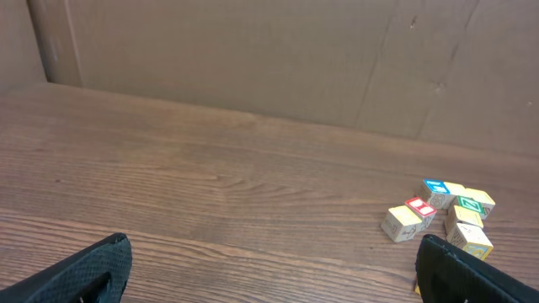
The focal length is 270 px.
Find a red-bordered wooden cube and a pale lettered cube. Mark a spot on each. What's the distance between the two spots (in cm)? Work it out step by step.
Red-bordered wooden cube: at (425, 211), depth ~ 34.4 cm
Pale lettered cube: at (401, 223), depth ~ 32.1 cm
Gap across the image ~ 4.3 cm
Depth gap = 34.4 - 32.1 = 2.3 cm
Straight-line distance = sqrt(gap across the image**2 + depth gap**2) = sqrt(4.3**2 + 2.3**2) = 4.9 cm
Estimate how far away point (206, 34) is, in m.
0.552
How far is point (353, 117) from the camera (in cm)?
61.2
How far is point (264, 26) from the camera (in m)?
0.534
